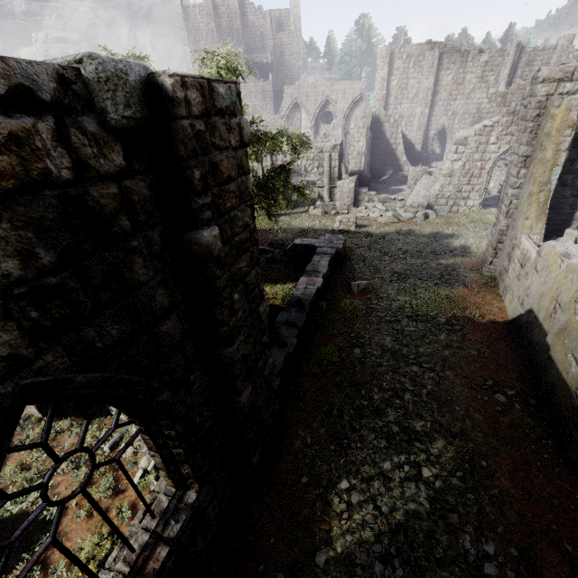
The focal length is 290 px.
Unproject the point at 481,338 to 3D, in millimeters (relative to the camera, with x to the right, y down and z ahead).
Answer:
(6052, 1545, 9070)

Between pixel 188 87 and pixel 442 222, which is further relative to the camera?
pixel 442 222

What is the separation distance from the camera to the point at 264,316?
486cm

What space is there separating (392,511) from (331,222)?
17.9 meters

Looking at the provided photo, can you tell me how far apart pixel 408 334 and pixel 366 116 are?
25.0 meters

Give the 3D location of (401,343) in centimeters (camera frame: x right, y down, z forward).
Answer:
(354, 172, 910)

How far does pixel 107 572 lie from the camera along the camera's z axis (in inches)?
136

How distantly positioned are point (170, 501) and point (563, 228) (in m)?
15.0

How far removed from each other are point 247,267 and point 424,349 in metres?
6.93

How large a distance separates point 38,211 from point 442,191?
22.5 meters

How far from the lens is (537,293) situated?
807 cm

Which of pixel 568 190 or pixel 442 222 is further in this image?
pixel 442 222

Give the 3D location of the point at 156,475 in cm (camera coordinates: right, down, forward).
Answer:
(-271, 382, 592)

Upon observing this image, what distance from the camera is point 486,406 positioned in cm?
695

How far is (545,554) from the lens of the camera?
458cm

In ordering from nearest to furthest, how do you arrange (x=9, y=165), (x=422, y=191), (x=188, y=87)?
(x=9, y=165), (x=188, y=87), (x=422, y=191)

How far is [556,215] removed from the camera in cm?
1091

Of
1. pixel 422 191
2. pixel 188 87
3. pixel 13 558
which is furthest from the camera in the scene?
pixel 422 191

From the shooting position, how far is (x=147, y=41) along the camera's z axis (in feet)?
236

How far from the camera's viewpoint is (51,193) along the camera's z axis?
6.35 ft

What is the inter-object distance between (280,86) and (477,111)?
34.9 m

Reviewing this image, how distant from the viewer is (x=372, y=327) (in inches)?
390

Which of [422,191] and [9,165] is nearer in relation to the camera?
[9,165]
